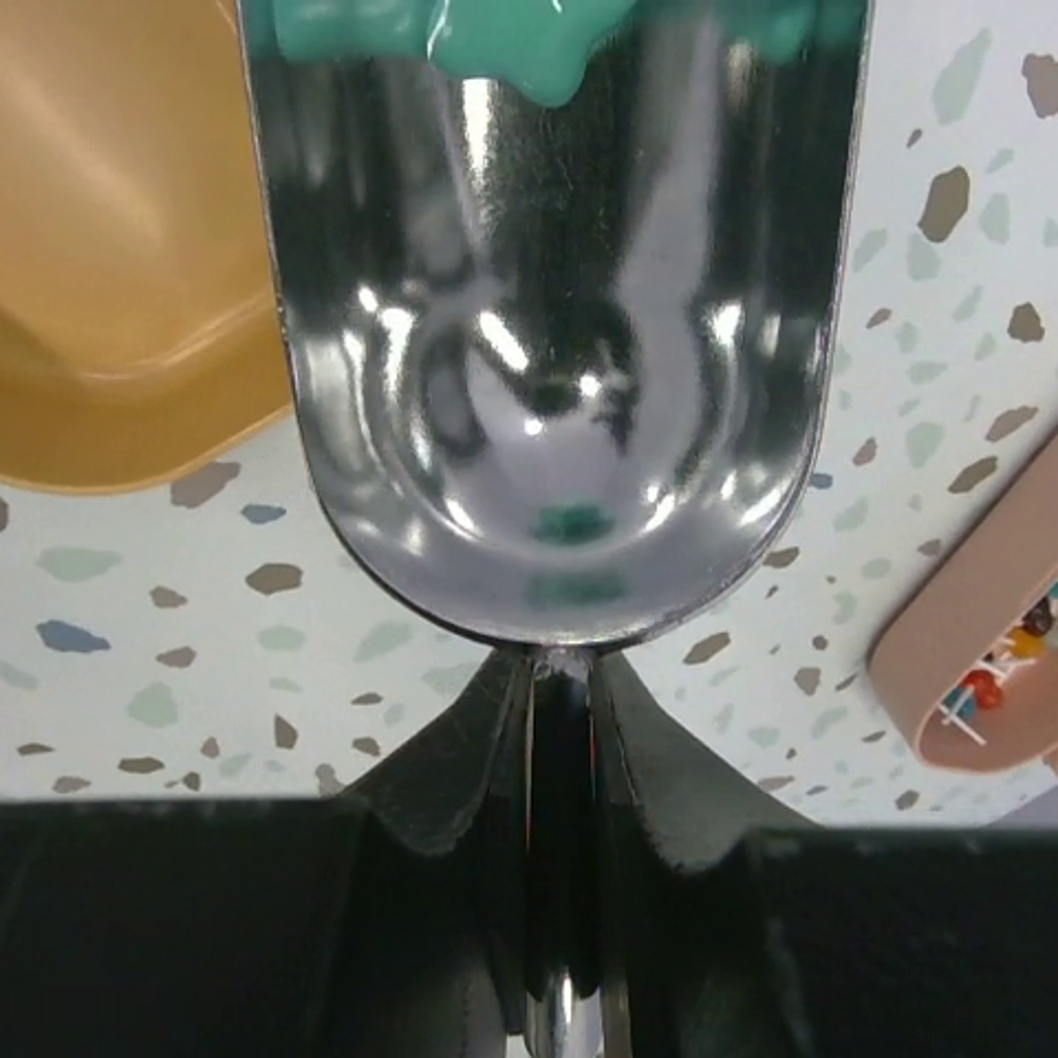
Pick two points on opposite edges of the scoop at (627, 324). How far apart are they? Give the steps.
Actual span ≈ 6.5 cm
Edges: (283, 324), (832, 324)
Span in pixels = 832 - 283 = 549 px
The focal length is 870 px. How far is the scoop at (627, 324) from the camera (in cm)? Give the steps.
Distance from the camera = focal length × actual span / span in pixels = 870 × 6.5 / 549 = 10.3 cm
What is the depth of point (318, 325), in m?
0.101
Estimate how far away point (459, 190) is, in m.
0.098
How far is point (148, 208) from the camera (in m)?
0.190
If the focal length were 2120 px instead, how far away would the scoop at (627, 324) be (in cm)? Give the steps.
Distance from the camera = focal length × actual span / span in pixels = 2120 × 6.5 / 549 = 25.1 cm
